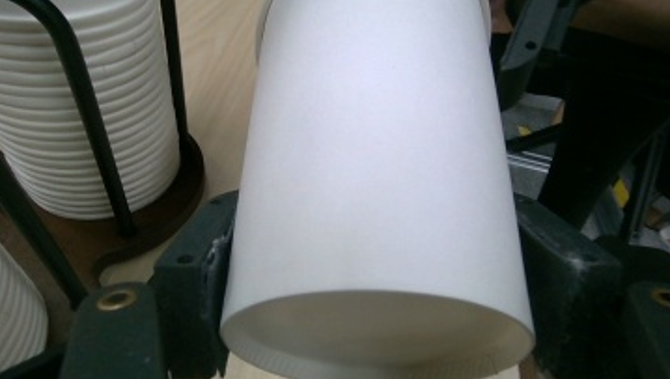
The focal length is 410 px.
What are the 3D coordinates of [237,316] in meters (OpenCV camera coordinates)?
(-0.015, 0.020, 0.063)

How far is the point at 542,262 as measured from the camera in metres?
0.067

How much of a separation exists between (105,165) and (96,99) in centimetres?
2.8

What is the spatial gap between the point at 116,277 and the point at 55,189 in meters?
0.047

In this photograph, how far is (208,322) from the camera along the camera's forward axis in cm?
6.7

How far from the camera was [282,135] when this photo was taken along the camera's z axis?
0.220 feet

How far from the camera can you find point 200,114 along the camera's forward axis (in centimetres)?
27.1

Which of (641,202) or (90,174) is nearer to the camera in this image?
(90,174)

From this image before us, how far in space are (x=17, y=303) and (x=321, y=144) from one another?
133 millimetres

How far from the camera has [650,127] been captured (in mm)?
379

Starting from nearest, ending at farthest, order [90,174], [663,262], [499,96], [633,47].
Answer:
1. [499,96]
2. [90,174]
3. [663,262]
4. [633,47]

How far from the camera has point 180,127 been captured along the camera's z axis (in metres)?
0.218

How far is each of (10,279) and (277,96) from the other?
12.0 centimetres

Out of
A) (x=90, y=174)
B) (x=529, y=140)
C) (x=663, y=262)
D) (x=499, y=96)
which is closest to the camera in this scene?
(x=499, y=96)

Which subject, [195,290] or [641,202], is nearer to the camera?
[195,290]

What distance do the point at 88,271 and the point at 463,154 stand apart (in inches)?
6.80

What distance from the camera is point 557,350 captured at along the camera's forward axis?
2.57 inches

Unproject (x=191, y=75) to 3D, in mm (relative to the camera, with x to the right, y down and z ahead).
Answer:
(-107, -85, 299)

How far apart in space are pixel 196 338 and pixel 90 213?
148 mm

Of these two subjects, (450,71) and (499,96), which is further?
(499,96)

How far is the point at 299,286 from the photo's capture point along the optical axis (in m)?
0.055

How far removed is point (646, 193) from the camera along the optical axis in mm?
1243

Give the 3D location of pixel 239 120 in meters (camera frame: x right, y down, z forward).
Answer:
(-0.065, -0.047, 0.274)
